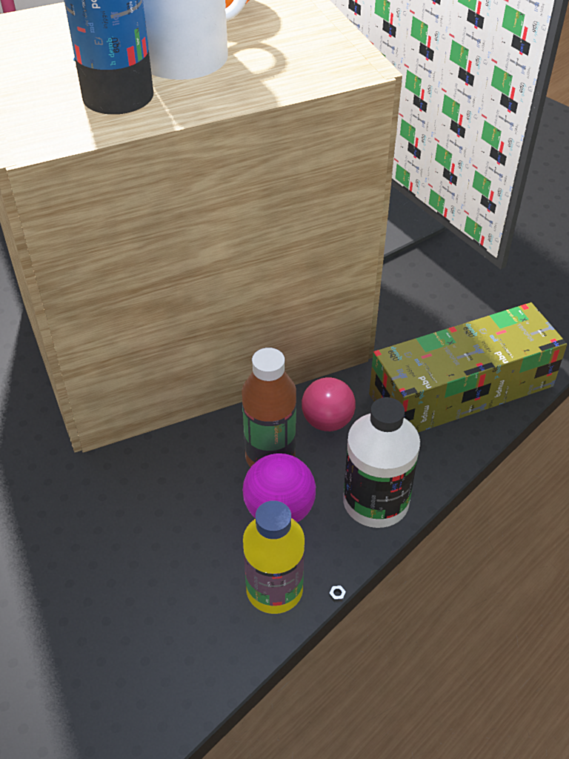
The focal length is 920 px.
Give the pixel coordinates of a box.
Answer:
[469,366]

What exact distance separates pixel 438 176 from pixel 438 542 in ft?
3.063

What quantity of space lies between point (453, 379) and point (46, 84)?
47.8 cm

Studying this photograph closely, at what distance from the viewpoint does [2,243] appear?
119.0 centimetres

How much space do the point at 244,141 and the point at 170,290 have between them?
0.161 m

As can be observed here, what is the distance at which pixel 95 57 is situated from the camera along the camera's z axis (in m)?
0.713

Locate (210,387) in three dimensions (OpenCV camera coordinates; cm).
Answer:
(-7.9, 0.8, 97.1)

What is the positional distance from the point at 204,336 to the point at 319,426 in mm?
154

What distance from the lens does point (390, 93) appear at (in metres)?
0.793

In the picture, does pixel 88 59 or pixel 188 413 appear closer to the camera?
pixel 88 59

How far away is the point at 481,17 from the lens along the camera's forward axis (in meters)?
0.888

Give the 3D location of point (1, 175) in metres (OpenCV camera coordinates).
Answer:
(-0.217, -0.157, 0.704)

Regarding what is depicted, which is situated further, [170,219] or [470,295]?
[470,295]

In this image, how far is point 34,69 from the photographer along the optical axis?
2.617 ft

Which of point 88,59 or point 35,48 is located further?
point 35,48

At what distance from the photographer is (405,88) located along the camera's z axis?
1.032 metres

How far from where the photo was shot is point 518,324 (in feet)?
3.252

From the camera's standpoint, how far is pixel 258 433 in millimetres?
897
